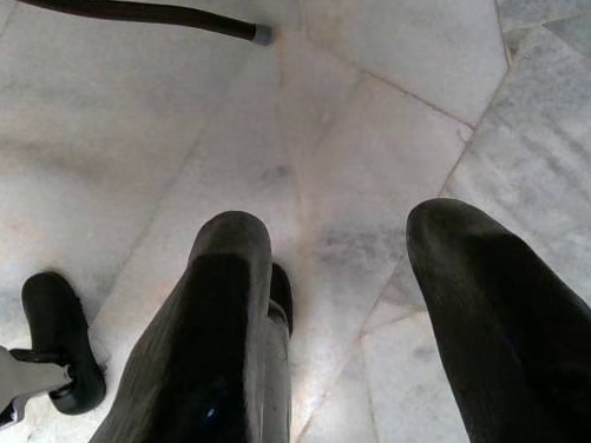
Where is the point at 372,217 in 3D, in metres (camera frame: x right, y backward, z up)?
(0.101, -0.631, 0.006)

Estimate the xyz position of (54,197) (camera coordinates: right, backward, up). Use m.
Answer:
(-0.331, -0.643, 0.033)

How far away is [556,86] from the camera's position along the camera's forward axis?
62.9 cm

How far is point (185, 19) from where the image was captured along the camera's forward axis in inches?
21.51

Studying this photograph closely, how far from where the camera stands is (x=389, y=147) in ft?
2.07

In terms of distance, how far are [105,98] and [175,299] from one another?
637 millimetres

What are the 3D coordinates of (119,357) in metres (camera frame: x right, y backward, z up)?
(-0.239, -0.643, -0.184)

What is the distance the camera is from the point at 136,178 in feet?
2.10

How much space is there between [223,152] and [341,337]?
0.961ft

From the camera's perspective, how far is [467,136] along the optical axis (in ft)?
2.07

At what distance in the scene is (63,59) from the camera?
0.64 metres

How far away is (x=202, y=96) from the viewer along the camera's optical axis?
0.63m

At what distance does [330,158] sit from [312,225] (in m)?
0.09

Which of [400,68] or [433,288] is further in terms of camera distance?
[400,68]

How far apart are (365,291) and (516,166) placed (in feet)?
0.85

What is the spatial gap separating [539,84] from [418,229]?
637mm

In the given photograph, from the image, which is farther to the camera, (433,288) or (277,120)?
(277,120)

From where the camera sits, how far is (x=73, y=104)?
0.64m

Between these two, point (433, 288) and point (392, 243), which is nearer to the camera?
point (433, 288)

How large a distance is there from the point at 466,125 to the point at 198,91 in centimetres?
36.2

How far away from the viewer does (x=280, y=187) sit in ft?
2.08
